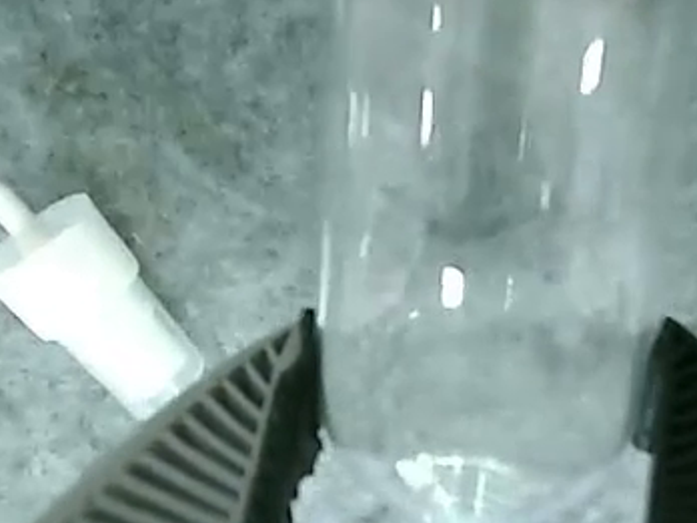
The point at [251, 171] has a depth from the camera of 15.3 centimeters.
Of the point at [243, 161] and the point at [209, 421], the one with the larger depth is the point at [243, 161].
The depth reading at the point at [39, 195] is 16.0 centimeters.
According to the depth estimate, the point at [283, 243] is 15.9 centimeters from the camera.
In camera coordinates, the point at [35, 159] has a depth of 15.5 centimeters.
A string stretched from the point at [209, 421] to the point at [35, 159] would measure 7.2 centimeters.
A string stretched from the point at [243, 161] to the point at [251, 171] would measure 0.2 centimeters.
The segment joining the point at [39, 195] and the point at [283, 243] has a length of 4.2 centimeters.
